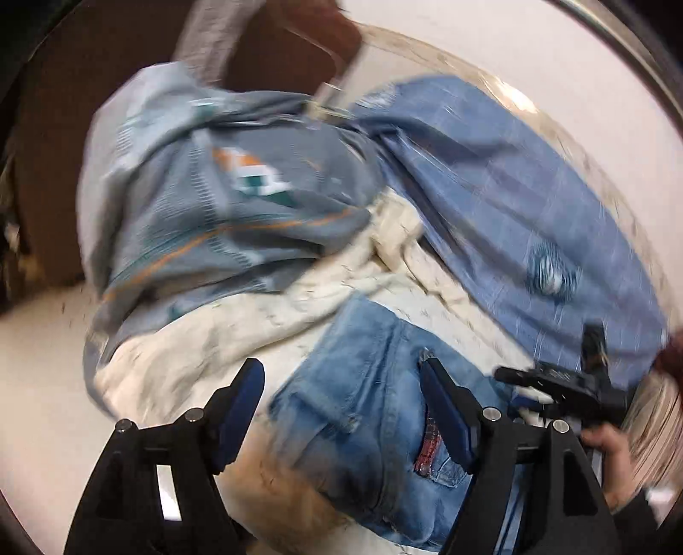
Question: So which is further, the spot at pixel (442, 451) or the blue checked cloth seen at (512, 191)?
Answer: blue checked cloth seen at (512, 191)

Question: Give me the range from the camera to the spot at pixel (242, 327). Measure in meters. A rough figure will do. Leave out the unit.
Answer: 0.19

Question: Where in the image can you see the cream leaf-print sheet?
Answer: (213, 354)

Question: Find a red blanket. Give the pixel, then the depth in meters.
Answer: not visible

